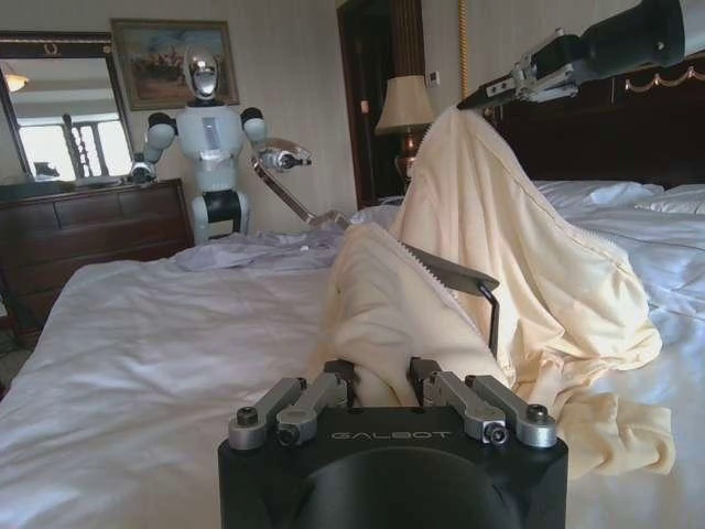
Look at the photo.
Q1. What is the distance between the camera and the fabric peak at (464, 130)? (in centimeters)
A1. 45.2 centimeters

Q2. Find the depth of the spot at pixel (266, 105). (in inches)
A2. 140.9 inches

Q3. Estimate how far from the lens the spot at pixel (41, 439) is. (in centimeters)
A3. 53.7 centimeters

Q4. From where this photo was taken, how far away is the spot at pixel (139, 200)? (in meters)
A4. 2.876 meters

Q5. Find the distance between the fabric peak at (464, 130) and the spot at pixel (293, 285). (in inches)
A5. 27.9 inches

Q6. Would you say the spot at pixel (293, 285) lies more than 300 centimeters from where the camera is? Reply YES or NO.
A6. NO

